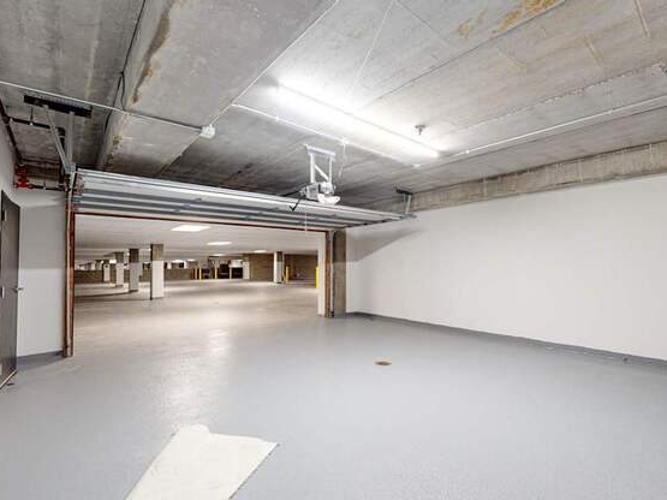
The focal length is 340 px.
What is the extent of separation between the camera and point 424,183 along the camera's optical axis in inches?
215

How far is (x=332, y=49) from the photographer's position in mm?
2088

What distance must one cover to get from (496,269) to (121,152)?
4.98m

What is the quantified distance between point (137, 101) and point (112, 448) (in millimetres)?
2163

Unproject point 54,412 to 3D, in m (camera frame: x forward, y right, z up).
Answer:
(2.72, -2.18, -1.27)

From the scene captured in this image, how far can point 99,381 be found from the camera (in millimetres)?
3425

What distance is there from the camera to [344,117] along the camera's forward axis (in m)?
2.89

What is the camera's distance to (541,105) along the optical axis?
2.75m

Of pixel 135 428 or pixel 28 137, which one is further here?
pixel 28 137

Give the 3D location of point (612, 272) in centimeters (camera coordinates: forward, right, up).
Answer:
(404, 338, -27)

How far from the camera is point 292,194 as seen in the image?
589 cm

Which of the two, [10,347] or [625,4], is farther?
[10,347]

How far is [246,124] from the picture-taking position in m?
3.14

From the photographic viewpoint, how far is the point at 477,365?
384cm

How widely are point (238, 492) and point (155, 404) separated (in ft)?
5.00

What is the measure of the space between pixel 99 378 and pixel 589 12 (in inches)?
191

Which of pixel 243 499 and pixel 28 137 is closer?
pixel 243 499

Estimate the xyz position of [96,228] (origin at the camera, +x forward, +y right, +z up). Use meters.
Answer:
(7.76, -5.28, 0.47)

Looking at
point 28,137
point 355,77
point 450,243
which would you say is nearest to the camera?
point 355,77

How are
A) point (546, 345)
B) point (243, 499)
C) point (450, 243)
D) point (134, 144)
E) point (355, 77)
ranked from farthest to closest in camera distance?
point (450, 243), point (546, 345), point (134, 144), point (355, 77), point (243, 499)

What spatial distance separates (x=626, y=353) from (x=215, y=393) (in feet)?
15.0

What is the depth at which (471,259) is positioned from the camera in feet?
17.9

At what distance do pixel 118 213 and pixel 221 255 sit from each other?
17.7m
